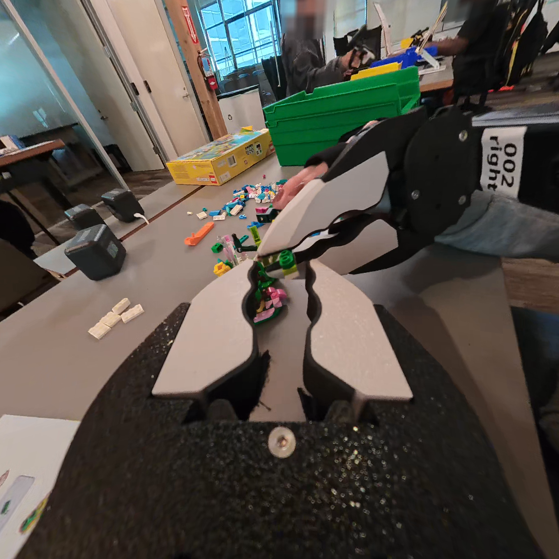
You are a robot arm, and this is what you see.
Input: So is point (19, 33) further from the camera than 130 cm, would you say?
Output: yep
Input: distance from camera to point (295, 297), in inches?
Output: 10.0
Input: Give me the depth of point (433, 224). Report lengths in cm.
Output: 16.2
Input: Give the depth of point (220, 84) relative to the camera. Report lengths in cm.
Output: 462.6
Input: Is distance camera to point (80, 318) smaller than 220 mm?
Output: nope
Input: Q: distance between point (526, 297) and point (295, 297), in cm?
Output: 123.0
